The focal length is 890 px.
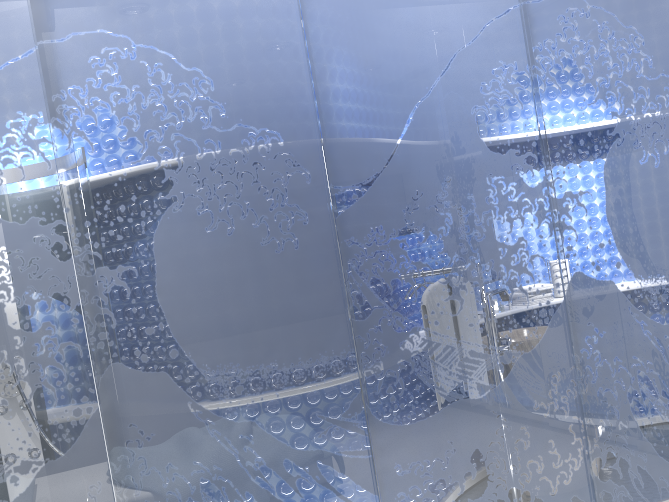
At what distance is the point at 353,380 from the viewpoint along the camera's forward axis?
3719 millimetres

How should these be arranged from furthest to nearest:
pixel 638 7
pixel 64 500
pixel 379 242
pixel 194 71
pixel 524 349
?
pixel 638 7 > pixel 524 349 > pixel 379 242 > pixel 194 71 > pixel 64 500

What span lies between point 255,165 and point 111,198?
60 centimetres

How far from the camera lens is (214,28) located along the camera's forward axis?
140 inches

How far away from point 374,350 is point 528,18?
5.45 ft

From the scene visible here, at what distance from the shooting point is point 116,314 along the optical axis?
336cm

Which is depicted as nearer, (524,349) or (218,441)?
(218,441)

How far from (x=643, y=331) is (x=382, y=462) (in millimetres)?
1447

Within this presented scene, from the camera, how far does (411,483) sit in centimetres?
377

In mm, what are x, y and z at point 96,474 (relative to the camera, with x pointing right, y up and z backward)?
(-909, -853, -3327)

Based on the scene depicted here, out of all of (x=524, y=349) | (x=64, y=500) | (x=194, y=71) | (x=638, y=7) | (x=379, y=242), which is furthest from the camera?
(x=638, y=7)

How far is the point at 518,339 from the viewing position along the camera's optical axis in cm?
401

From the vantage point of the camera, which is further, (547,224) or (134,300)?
(547,224)

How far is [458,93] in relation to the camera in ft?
12.9

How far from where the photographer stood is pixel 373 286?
12.3 feet

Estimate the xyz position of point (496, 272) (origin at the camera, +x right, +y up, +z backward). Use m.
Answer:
(0.72, -0.10, -3.98)

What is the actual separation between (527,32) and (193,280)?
1890 millimetres

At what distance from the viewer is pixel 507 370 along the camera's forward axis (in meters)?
3.98

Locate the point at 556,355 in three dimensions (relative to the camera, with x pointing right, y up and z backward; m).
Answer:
(1.01, -0.48, -4.08)

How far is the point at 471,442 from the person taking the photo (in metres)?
3.89

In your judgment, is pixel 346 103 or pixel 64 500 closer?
pixel 64 500

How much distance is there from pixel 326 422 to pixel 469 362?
2.32 feet

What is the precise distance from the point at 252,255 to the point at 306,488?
0.98 metres
